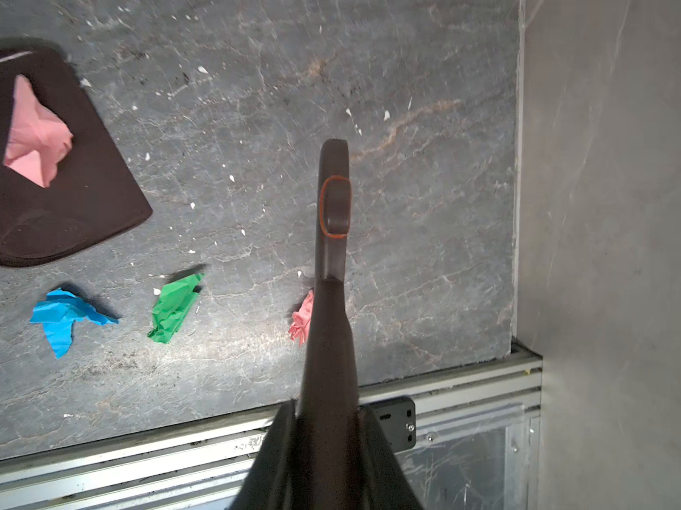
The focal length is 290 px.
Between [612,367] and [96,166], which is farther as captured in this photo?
[612,367]

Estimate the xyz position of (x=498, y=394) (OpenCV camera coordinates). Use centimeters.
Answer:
(23.1, 19.3, 43.5)

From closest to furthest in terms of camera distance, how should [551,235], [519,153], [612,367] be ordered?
[612,367], [551,235], [519,153]

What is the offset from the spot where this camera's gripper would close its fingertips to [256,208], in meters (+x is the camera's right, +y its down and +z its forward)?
(-0.090, -0.100, 0.225)

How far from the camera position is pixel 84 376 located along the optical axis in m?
0.293

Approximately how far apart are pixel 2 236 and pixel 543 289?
653 mm

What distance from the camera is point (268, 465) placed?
6.0cm

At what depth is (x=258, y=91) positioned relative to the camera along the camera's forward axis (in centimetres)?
30.5

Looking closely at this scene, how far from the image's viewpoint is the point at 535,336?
0.454 meters

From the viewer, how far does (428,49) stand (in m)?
0.348

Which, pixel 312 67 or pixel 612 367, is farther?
pixel 612 367

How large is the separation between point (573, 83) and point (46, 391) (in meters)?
0.699

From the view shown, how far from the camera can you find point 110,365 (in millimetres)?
299

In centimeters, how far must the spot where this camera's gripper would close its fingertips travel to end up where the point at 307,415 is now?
1.6

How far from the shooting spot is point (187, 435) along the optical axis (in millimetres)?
328

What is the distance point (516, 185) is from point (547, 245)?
0.091m

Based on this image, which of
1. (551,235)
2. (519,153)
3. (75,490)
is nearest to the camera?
(75,490)

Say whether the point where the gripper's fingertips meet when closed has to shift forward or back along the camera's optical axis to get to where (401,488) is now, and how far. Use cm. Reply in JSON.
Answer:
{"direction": "back", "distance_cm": 3.5}

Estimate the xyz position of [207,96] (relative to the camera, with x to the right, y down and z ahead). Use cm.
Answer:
(-14.1, -15.6, 29.3)

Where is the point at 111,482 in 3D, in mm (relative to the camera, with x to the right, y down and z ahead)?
(-263, 245, 312)

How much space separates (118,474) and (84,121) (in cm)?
36.3

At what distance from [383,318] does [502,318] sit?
0.596ft

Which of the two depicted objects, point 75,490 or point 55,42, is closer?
point 55,42

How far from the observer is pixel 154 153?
11.26 inches

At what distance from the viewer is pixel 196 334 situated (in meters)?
0.318

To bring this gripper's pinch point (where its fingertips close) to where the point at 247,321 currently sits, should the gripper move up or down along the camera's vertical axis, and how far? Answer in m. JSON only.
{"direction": "down", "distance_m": 0.023}

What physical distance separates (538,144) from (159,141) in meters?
0.490
